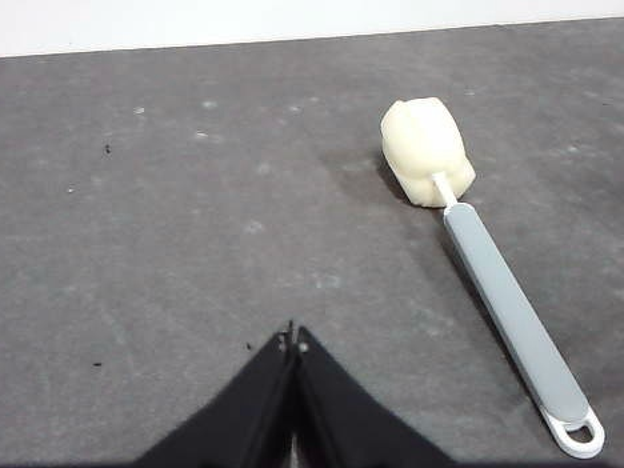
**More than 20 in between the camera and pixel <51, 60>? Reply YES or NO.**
YES

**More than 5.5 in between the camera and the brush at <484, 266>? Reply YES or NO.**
YES

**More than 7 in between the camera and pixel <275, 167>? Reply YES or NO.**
YES

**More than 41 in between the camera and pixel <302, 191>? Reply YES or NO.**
NO

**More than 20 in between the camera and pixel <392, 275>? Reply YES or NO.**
NO

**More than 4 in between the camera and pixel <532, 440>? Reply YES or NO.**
YES

